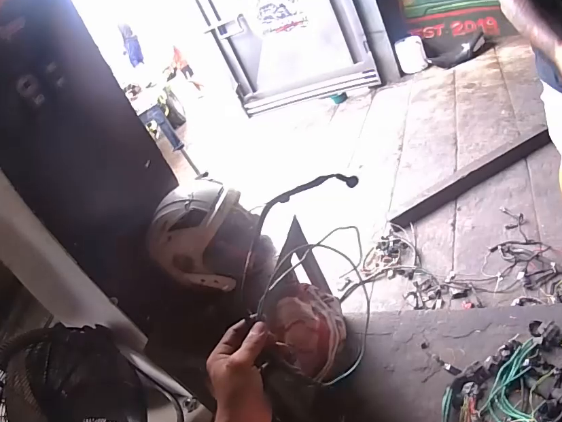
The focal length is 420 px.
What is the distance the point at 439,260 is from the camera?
185.3 cm

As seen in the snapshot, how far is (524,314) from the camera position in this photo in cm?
105.9

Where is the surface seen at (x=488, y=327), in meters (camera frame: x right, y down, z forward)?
(0.613, 0.334, 1.105)

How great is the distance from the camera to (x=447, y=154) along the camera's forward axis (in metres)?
2.489

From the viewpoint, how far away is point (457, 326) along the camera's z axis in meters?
1.146

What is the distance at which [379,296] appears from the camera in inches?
75.83

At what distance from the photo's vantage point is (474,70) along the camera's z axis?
326.9cm

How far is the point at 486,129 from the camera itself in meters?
2.528

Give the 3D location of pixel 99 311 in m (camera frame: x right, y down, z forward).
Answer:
(-0.478, 0.243, 1.000)

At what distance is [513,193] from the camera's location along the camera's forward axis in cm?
192.6

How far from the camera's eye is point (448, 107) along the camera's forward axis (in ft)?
9.660
